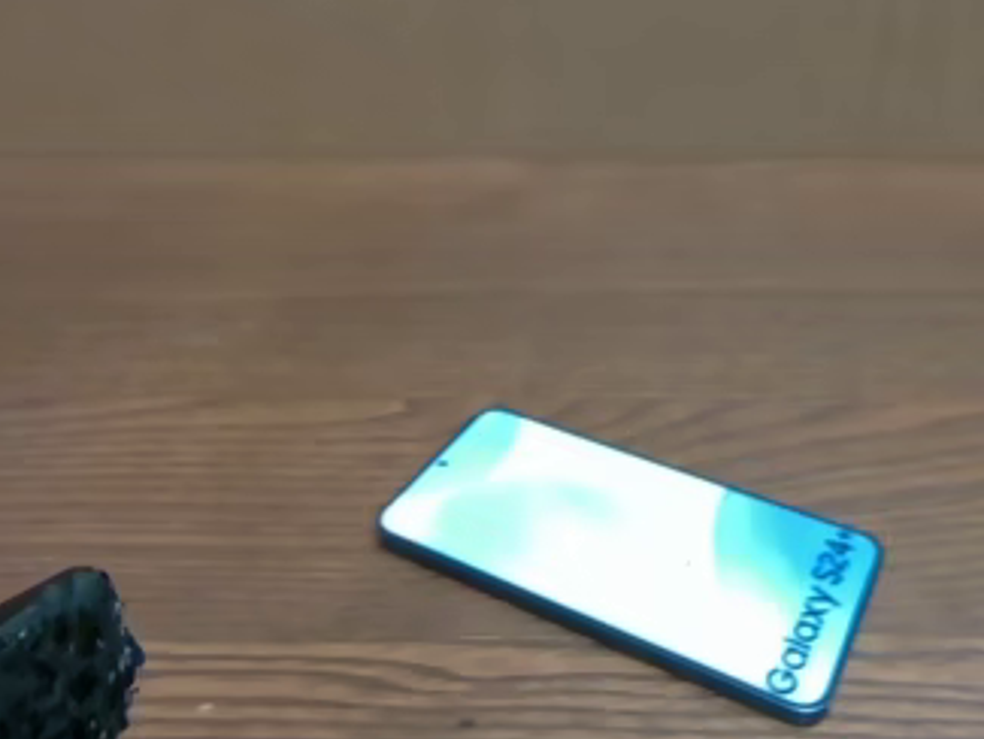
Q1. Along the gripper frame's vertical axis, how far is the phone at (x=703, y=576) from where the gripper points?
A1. Down 14.9 cm

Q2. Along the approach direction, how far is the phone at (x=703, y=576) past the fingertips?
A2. 16.7 cm

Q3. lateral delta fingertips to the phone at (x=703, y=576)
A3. Right 3.1 cm

